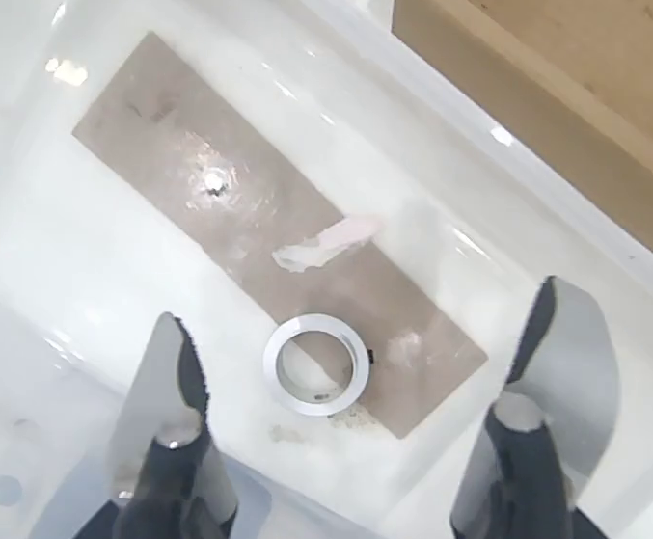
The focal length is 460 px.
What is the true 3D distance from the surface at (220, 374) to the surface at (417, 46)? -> About 17 cm.
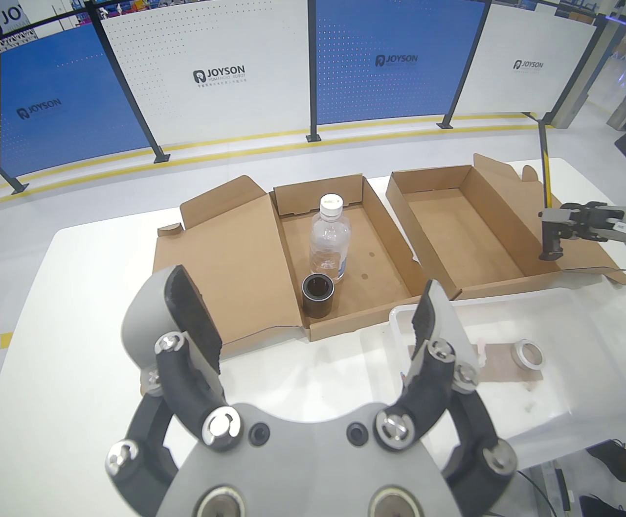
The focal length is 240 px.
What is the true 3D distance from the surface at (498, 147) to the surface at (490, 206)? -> About 252 cm.
